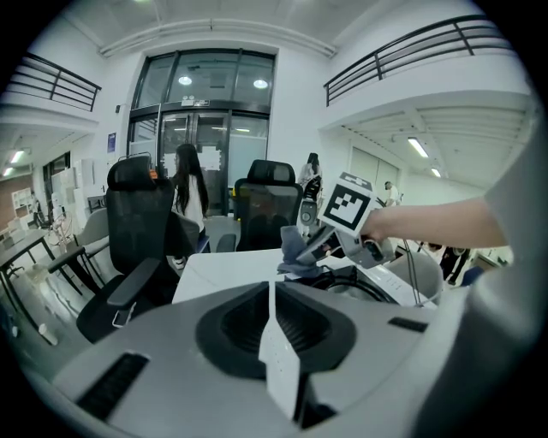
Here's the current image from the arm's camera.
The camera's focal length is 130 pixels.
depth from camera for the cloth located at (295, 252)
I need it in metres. I'd say 0.271 m.
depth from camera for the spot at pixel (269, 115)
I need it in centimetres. The camera is 255.6 cm from the spot at pixel (269, 115).
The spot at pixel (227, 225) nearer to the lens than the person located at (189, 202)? no
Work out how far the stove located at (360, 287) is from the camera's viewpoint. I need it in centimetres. That's 21.8 cm.
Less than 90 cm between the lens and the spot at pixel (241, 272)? yes
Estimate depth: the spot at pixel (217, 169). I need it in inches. 108.0 in.
